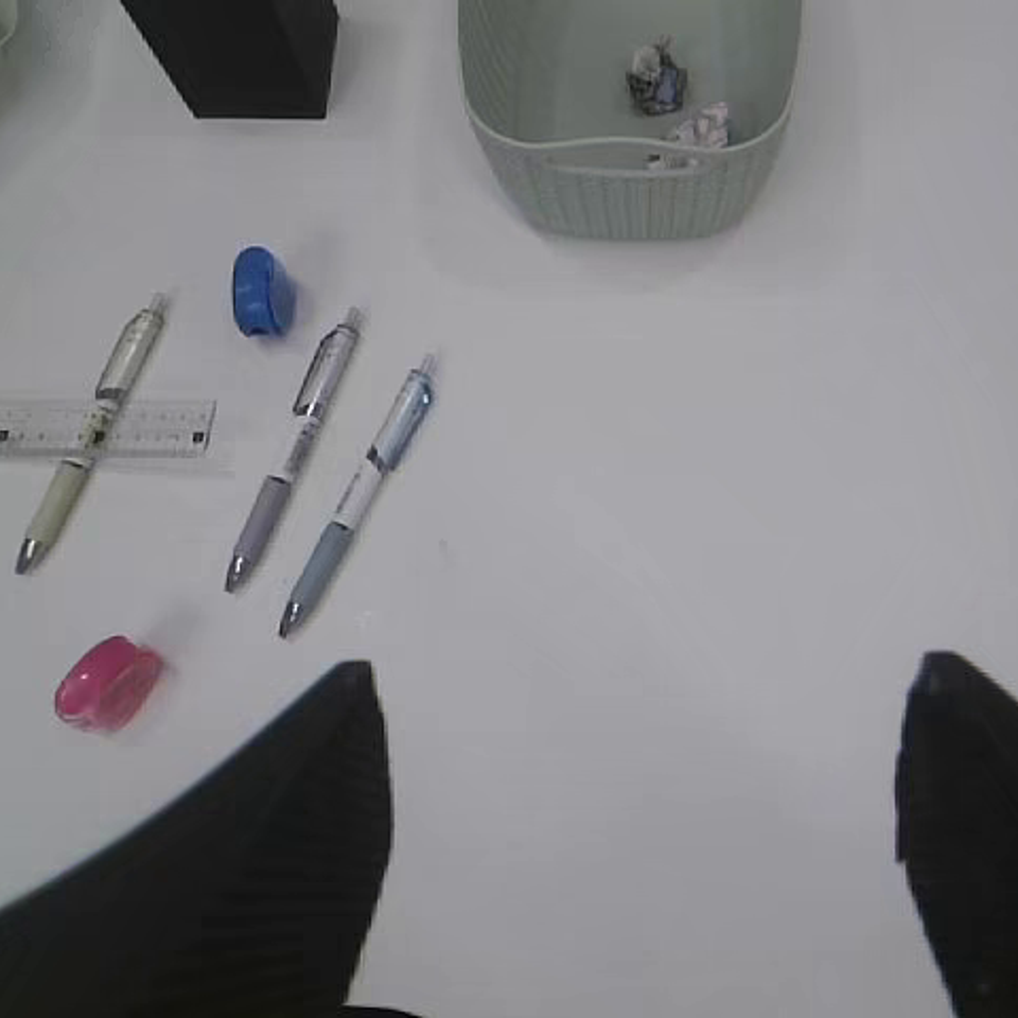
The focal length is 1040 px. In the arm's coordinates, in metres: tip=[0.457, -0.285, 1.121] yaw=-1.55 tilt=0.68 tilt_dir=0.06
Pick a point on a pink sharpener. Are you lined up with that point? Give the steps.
Pink sharpener: at (113, 679)
Where the gripper would land if lowered straight down: (645, 720)
Gap right in the image: about -0.224 m
Gap up in the image: about 0.019 m
Image right, in the arm's axes = (cos(yaw), sin(yaw)) = (cos(-1.55), sin(-1.55)) = (0.021, -1.000)
Image up, in the arm's axes = (-sin(yaw), cos(yaw)) = (1.000, 0.021)
Move = gap right * image right + gap up * image up = -0.224 * (0.021, -1.000) + 0.019 * (1.000, 0.021) = (0.014, 0.224) m
New position = tip + move = (0.457, -0.285) + (0.014, 0.224) = (0.471, -0.061) m
Distance to move = sqrt(0.014^2 + 0.224^2) = 0.224 m
Lined up (within 0.02 m)? 0.224 >= 0.02, so no
